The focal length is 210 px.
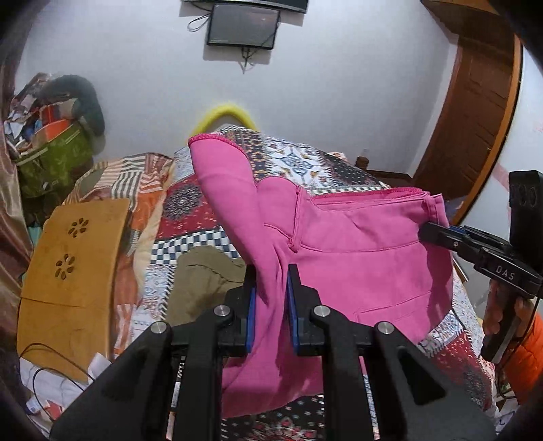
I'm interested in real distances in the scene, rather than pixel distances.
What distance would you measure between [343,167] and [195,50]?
3.621 ft

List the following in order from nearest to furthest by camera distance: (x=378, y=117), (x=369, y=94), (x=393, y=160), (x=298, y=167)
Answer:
(x=298, y=167) < (x=369, y=94) < (x=378, y=117) < (x=393, y=160)

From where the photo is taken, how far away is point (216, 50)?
0.917 metres

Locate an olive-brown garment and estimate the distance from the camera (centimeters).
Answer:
(204, 278), 29.9 centimeters

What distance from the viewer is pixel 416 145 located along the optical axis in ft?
6.139

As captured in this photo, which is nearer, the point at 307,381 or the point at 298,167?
the point at 307,381

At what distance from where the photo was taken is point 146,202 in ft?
2.024

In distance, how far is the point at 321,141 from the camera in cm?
158.8

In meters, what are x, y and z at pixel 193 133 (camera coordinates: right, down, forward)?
(-0.533, -0.576, 1.260)

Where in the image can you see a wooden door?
(475,112)

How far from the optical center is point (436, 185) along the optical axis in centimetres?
171.3

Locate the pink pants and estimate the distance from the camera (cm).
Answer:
[353,258], 15.2 cm

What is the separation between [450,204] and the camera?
4.612ft

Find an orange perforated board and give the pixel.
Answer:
(68, 265)

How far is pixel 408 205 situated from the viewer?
17.5 cm

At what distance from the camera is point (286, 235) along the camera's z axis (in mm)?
135

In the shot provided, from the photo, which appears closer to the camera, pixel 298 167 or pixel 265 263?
pixel 265 263

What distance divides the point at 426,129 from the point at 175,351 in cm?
264.7

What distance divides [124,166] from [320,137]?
1399 mm

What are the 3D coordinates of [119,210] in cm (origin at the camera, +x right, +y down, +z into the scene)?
(-44.7, -2.5, 48.8)

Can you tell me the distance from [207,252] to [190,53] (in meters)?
1.237
